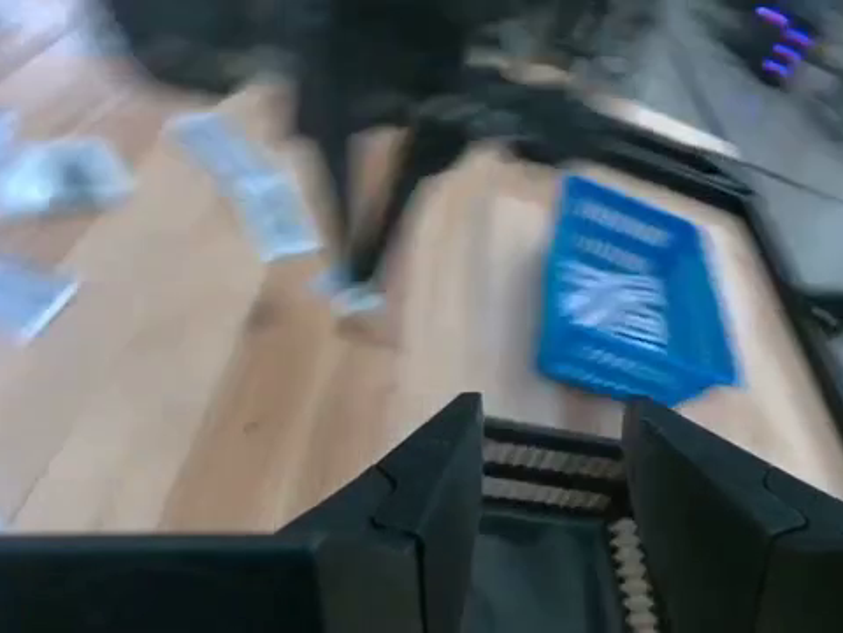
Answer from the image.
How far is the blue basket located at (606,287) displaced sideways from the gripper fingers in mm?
Centering the tool tip on the blue basket located at (606,287) calls for a sideways translation of 66mm right.
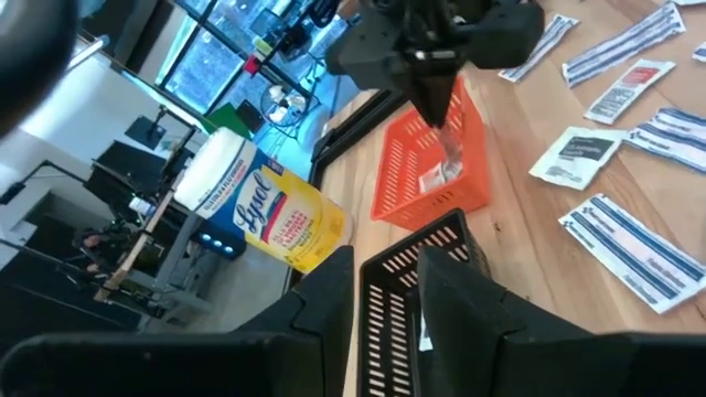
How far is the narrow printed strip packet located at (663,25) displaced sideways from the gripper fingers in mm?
Centering the tool tip on the narrow printed strip packet located at (663,25) calls for a sideways translation of 245mm right.
